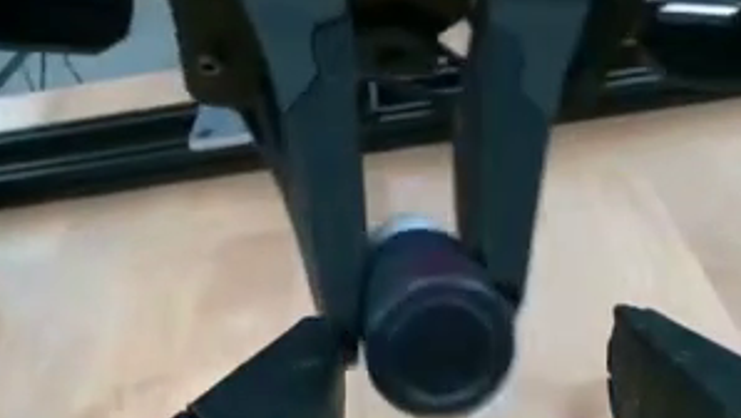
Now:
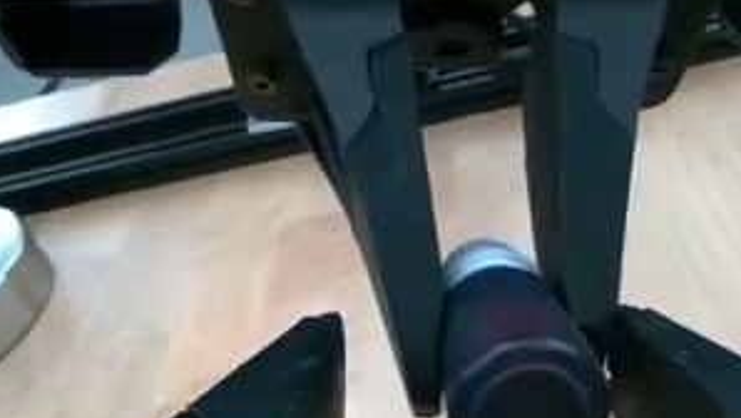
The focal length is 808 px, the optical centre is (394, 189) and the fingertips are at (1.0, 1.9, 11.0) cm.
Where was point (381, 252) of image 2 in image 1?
[312, 211]
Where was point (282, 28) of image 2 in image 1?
[235, 5]
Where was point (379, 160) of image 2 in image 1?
[317, 124]
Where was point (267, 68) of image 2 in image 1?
[215, 49]
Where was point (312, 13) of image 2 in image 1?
out of view
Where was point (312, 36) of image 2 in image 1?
[262, 12]
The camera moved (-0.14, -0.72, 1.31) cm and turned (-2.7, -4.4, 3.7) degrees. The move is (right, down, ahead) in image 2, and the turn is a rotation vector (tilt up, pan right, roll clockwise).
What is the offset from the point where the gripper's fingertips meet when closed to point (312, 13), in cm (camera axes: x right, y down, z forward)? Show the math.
Match in image 1: out of view, so can't triangulate
Depth by eye ≈ 11.8 cm
Right of the camera = (x - centre x) × depth / focal length = (312 - 394) × 11.8 / 808 = -1.2 cm
Down from the camera = (y - centre y) × depth / focal length = (13 - 189) × 11.8 / 808 = -2.6 cm
From the fingertips = (right, down, depth) - fingertips = (-1.2, -2.6, 11.8) - (1.0, 1.9, 11.0) = (-2.2, -4.5, 0.8) cm
If I closed now, would that point be between the fingertips? no
